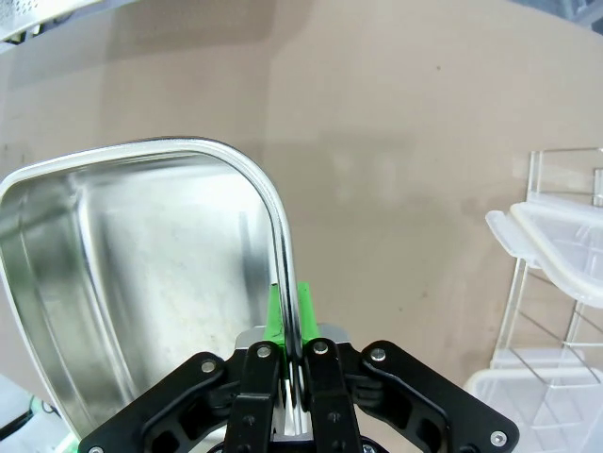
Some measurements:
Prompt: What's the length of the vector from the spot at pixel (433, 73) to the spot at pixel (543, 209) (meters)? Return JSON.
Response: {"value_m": 0.165}

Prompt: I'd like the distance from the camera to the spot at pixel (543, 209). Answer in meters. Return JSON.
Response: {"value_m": 0.269}

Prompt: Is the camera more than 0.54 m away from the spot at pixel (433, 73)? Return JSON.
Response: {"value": false}

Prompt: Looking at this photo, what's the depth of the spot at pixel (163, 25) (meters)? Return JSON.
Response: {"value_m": 0.306}

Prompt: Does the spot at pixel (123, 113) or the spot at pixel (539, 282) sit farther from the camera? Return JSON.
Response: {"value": "spot at pixel (123, 113)"}

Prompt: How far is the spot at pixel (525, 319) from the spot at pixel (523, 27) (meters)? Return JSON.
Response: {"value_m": 0.297}

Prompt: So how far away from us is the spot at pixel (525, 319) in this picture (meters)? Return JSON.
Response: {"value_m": 0.288}

